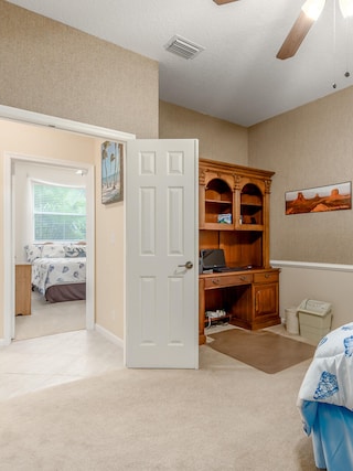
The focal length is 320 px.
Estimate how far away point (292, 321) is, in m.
3.914
